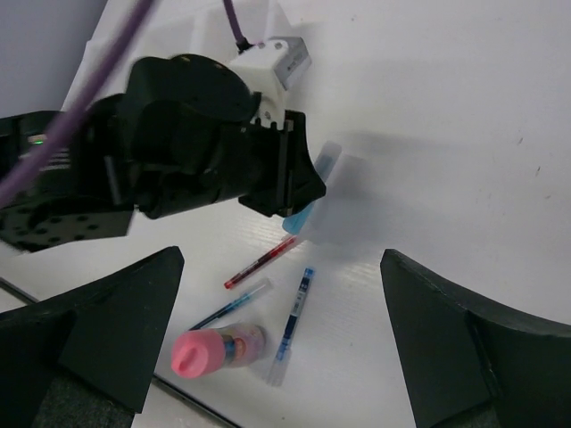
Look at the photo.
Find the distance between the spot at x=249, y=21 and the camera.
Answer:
Roughly 0.506 m.
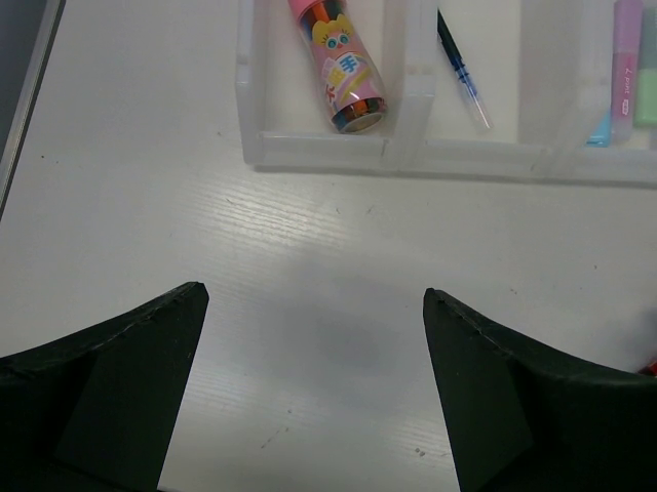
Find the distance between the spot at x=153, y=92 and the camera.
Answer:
Roughly 0.330 m.
